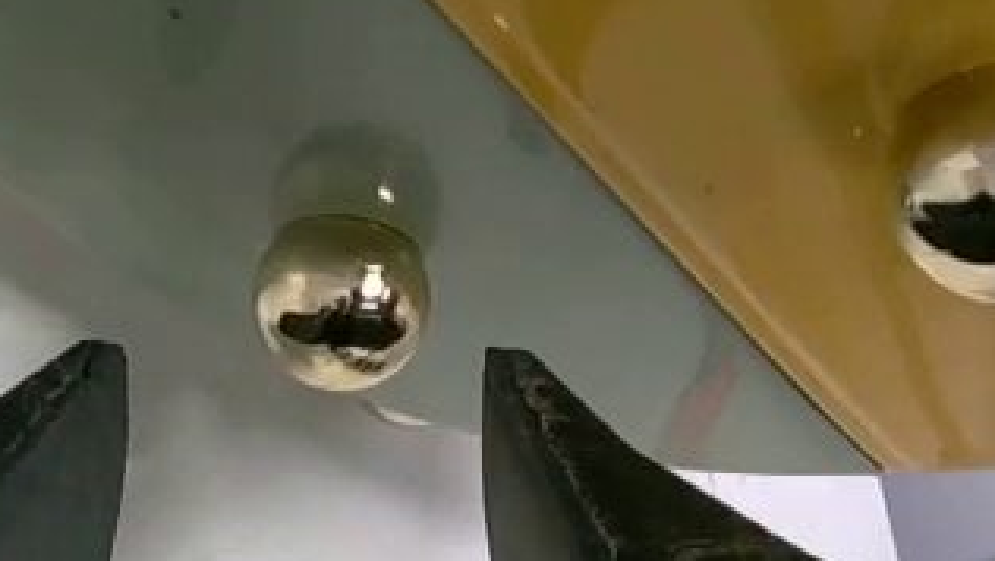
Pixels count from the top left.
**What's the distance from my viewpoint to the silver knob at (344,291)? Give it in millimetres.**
Depth: 151mm.

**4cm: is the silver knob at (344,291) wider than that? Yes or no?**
No

